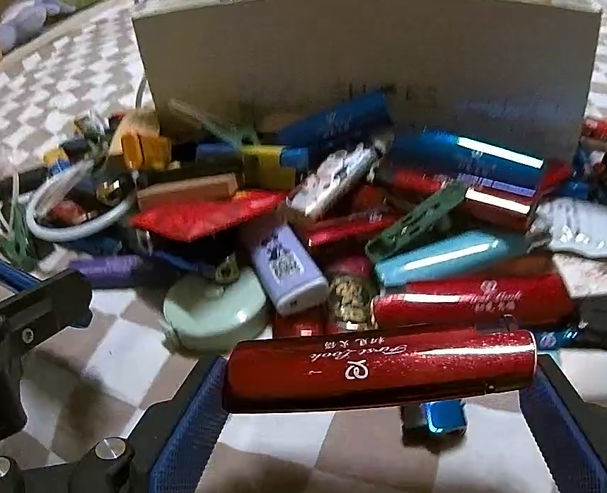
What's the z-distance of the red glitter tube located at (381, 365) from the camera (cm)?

About 10.2 centimetres.

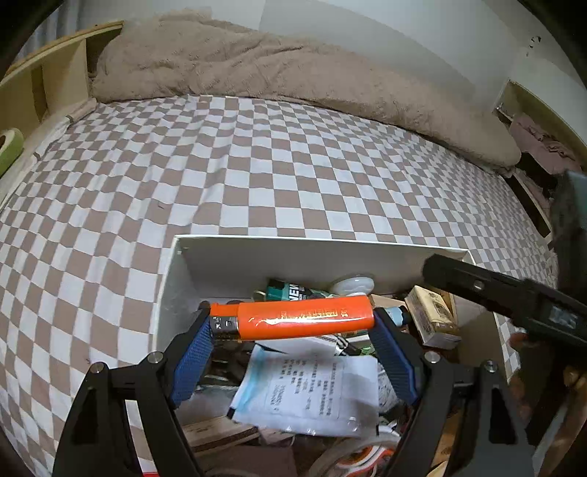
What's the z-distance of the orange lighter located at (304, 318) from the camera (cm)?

About 10.3 centimetres.

